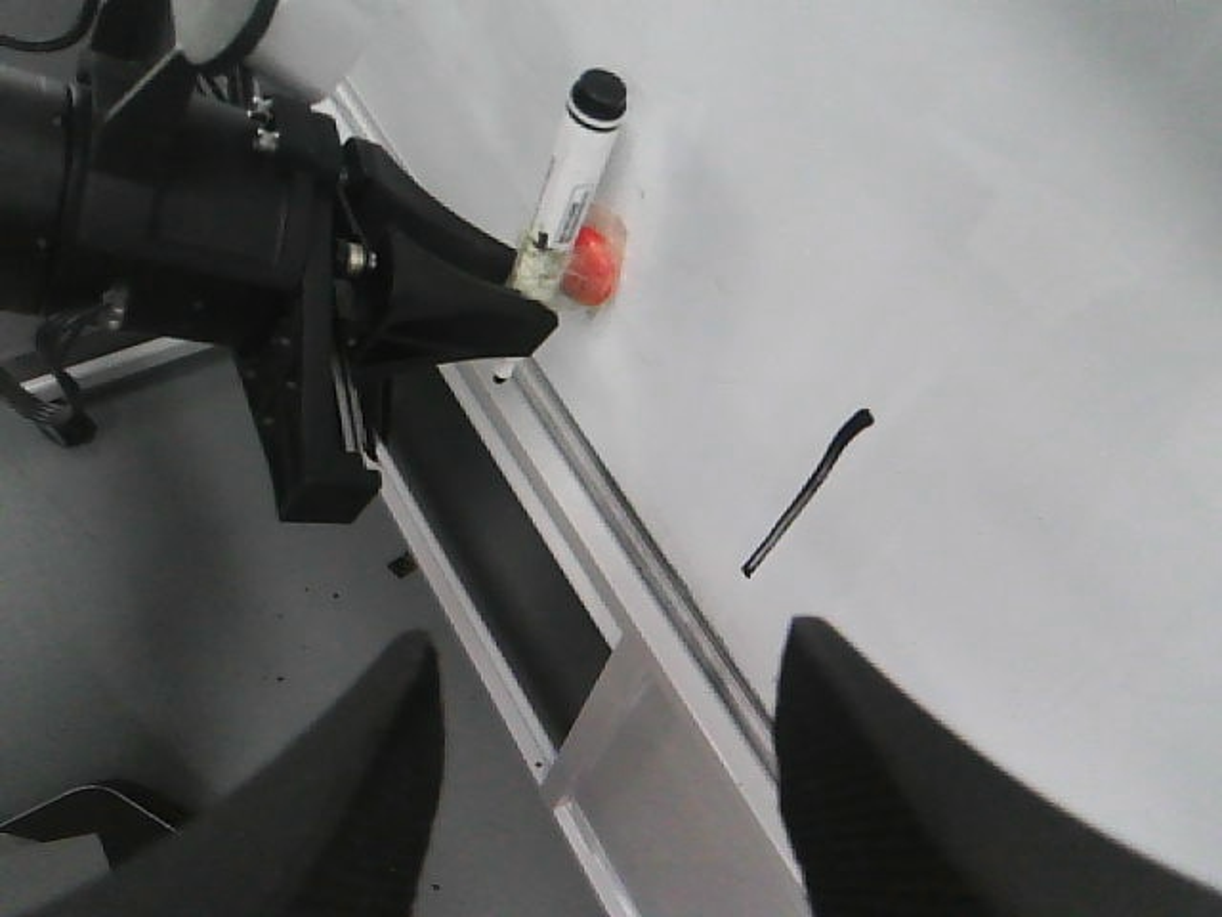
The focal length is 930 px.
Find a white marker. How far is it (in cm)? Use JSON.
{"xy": [600, 94], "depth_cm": 23.7}
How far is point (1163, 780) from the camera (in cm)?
18.6
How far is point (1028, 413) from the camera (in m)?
0.179
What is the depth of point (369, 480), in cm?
22.5
